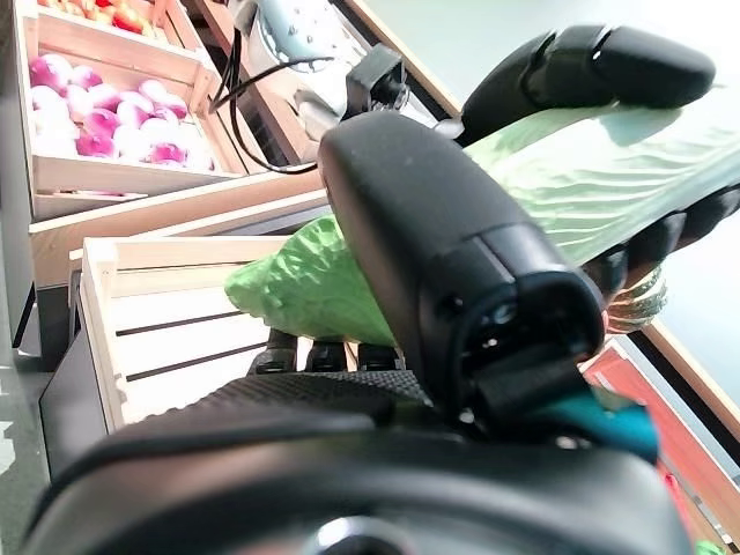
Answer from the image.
**Question:** How far is pixel (436, 531) from me, looking through this camera?
A) 1.8 inches B) 0.5 inches C) 1.0 inches
**Answer:** A

**Question:** What depth would a depth sensor at the camera report for pixel (509, 397)?
A) 0.8 inches B) 2.3 inches C) 1.3 inches
**Answer:** B

**Question:** How far apart are pixel (234, 515) and pixel (515, 283) in real space, point to point?
A) 1.3 inches B) 2.0 inches
**Answer:** B

**Question:** Any idea how far pixel (509, 397) is from pixel (436, 531)?
A) 4.6 inches B) 2.1 inches C) 1.0 inches D) 0.4 inches
**Answer:** C

**Question:** Say the depth of pixel (515, 283).
A) 2.2 inches B) 3.3 inches
**Answer:** A

**Question:** How far off is pixel (234, 515) from whoever took this picture?
A) 0.5 inches B) 0.7 inches C) 1.8 inches D) 1.1 inches
**Answer:** C

